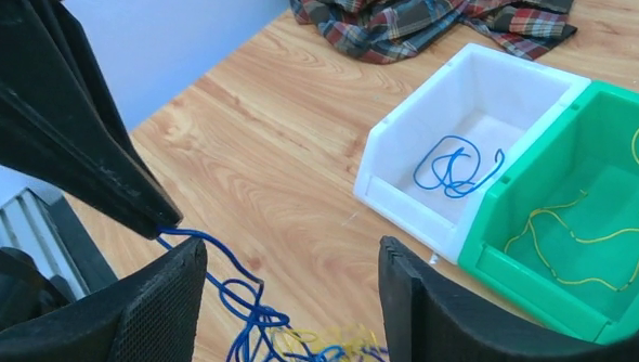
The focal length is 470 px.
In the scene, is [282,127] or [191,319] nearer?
[191,319]

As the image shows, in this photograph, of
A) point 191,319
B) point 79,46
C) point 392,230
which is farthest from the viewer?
point 392,230

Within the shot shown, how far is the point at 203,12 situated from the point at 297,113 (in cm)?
27.1

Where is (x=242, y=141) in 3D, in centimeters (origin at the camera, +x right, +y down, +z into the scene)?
(-9.8, -5.0, 59.0)

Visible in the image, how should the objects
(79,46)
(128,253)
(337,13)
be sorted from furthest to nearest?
(337,13) > (128,253) > (79,46)

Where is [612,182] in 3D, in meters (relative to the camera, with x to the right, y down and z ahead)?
(0.251, 0.002, 0.400)

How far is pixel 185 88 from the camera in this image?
0.712 meters

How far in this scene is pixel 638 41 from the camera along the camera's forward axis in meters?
0.498

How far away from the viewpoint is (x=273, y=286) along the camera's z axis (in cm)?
44.0

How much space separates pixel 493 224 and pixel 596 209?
0.107 m

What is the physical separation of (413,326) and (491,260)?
0.273m

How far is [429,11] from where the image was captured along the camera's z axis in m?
0.586

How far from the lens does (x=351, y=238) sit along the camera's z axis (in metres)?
0.447

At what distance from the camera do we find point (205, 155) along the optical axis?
0.595 m

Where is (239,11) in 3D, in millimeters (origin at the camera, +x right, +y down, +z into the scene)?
(-131, -279, 766)

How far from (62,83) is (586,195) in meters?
0.410

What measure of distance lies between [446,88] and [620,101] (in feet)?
0.468

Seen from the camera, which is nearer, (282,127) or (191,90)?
(282,127)

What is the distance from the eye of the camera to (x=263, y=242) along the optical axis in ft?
1.563

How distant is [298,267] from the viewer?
44.5 cm

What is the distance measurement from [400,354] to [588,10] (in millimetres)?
585

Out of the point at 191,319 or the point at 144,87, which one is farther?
the point at 144,87

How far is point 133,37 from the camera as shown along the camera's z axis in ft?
2.211
